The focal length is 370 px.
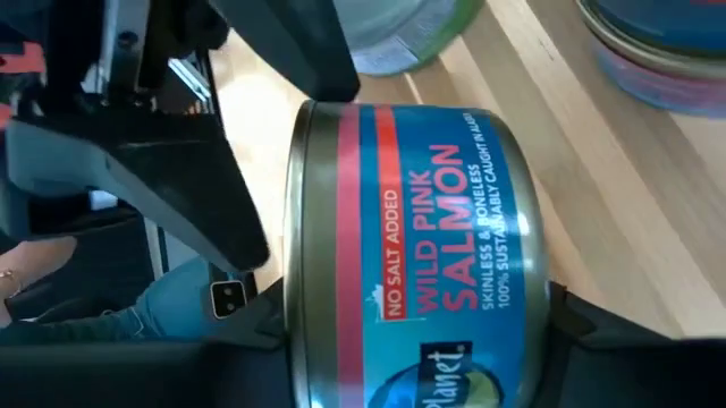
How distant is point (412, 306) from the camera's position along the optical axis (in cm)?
6.1

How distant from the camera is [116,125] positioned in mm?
111

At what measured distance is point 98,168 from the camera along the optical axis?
10.6 cm

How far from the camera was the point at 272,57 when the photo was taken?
0.229 ft

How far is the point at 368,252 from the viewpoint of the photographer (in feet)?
0.20

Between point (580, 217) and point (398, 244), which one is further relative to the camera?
point (580, 217)

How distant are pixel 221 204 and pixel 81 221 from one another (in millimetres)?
86

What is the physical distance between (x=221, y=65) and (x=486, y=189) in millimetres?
586

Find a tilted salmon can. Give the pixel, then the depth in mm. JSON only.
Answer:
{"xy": [414, 255], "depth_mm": 63}

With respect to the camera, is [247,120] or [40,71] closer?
[40,71]

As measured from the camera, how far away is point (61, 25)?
108 mm

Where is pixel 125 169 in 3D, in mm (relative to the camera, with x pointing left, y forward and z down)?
(65, 101, -10)

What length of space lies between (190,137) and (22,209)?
0.07 meters

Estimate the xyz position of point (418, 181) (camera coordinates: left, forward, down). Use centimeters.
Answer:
(-1.0, 6.7, -0.4)

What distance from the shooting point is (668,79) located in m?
0.10

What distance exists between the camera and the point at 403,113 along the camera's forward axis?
0.08 metres

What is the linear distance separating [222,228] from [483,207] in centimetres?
6.4

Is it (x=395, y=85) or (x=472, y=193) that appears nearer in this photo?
(x=472, y=193)
